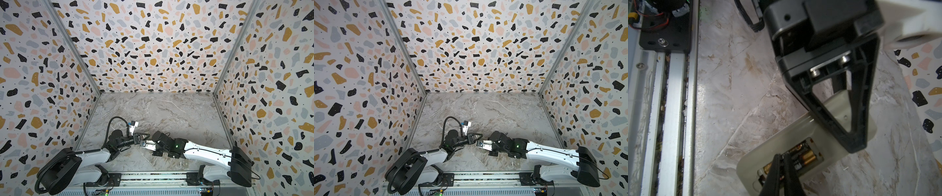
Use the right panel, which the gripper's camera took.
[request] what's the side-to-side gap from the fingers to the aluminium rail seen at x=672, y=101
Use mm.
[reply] left 190 millimeters
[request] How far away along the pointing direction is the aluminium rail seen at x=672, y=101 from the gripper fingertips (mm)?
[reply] 109 millimeters
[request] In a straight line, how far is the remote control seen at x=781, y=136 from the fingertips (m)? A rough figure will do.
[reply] 0.02 meters
